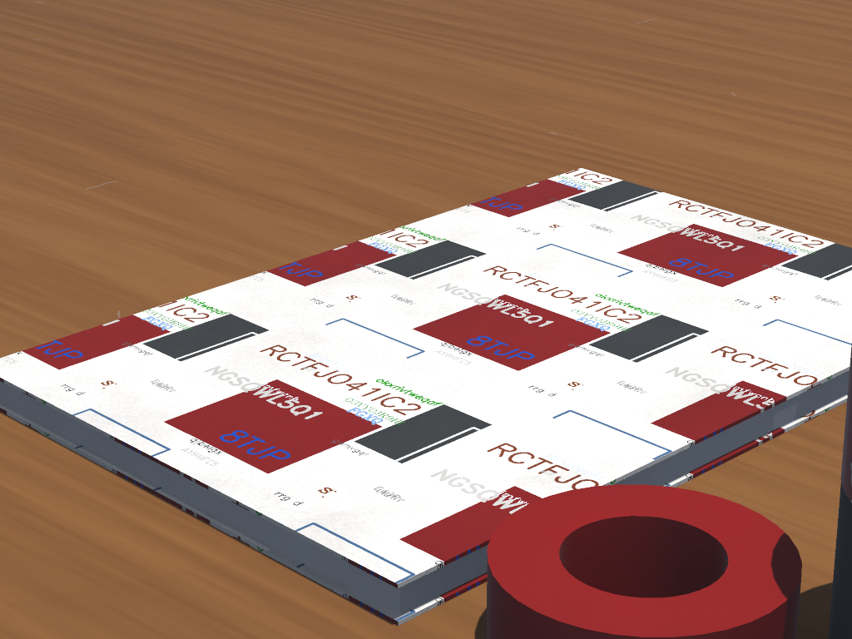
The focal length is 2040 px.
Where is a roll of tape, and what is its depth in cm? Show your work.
Position in the image: (641, 562)
Endpoints: (487, 561), (801, 561)
Apparent size = 801 - 487 = 314 px
Physical size ≈ 5.9 cm
Depth = focal length * physical size / apparent size = 2040 * 5.9 / 314 = 38.3 cm
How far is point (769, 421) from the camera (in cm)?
47.7
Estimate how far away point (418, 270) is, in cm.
55.4
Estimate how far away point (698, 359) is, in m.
0.497
